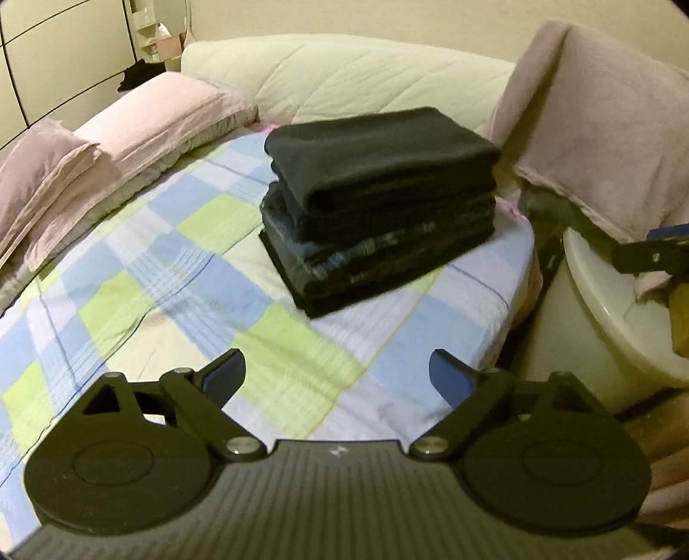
Input: What distance separates the checked bedsheet at (x=180, y=275) from the camera? No need to be exact. Say it as you would aloud.
Output: Forty-eight centimetres
Input: From the camera's point of view, is the white tub at (x=603, y=310) more than 110 centimetres away?
Output: No
Input: Does the spot at (x=264, y=401) lie beyond 76 centimetres of the camera?
Output: No
Input: I'm trying to figure out how much farther back the spot at (x=252, y=138) is than the spot at (x=412, y=209). Any idea? No need to be exact. Say it as you would aloud.
Output: Forty centimetres
Input: So how far away from us is the spot at (x=107, y=162) in this picture? No need to be exact. Say it as you would aloud.
Output: Fifty-six centimetres
Input: Give the depth of the spot at (x=374, y=267) relative to the camera. No need to be exact. Say it as you would aloud.
Output: Forty-one centimetres
Input: What's the distance between the white tub at (x=603, y=310) and the checked bedsheet at (x=180, y=275)? No need to be exact. Say it as you would aloud.
Output: Seventy-five centimetres
